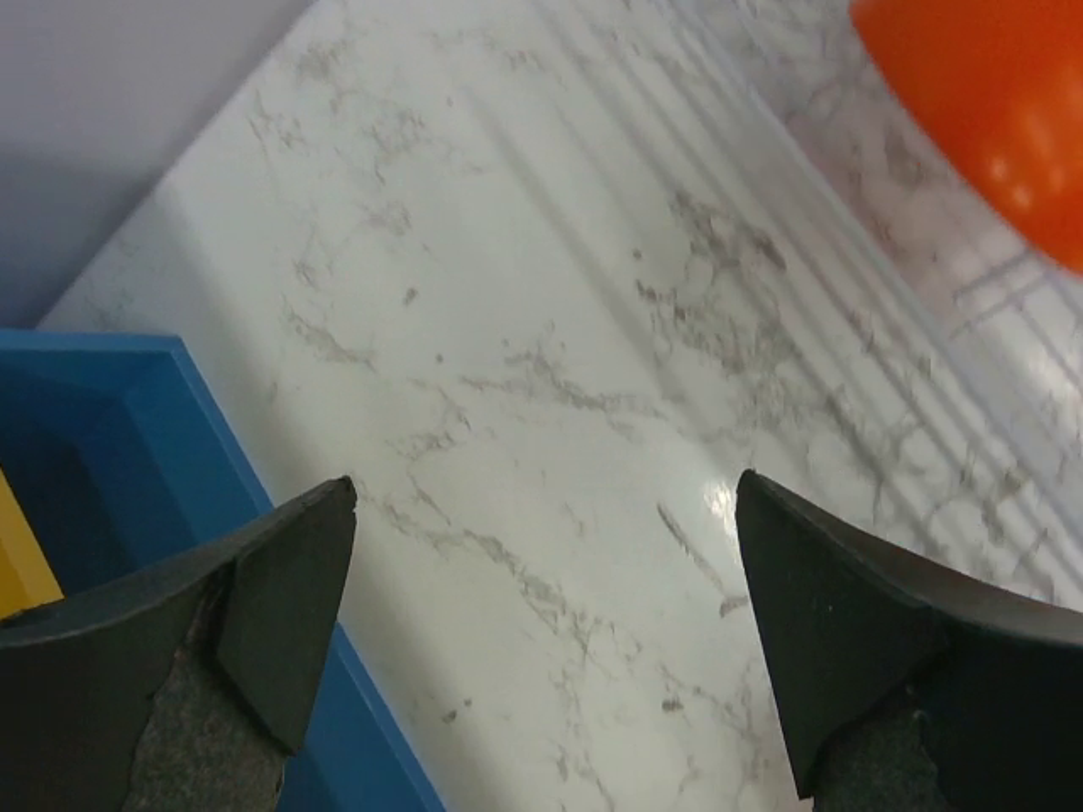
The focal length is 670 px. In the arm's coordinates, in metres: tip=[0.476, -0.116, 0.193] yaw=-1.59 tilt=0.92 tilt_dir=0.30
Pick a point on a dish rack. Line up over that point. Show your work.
Dish rack: pixel (999, 308)
Going straight down, the gripper lands at: (688, 438)
Offset right in the image ~ 0.126 m
Offset up in the image ~ 0.055 m
Image right, in the arm's axes = (cos(yaw), sin(yaw)) = (cos(-1.59), sin(-1.59)) = (-0.019, -1.000)
Image up, in the arm's axes = (-sin(yaw), cos(yaw)) = (1.000, -0.019)
Move = offset right * image right + offset up * image up = 0.126 * (-0.019, -1.000) + 0.055 * (1.000, -0.019) = (0.053, -0.127) m
Goal = tip + move = (0.476, -0.116) + (0.053, -0.127) = (0.529, -0.243) m
Length of the move = sqrt(0.053**2 + (-0.127)**2) = 0.138 m
Lined up to begin with (within 0.02 m)? 0.138 >= 0.02, so no
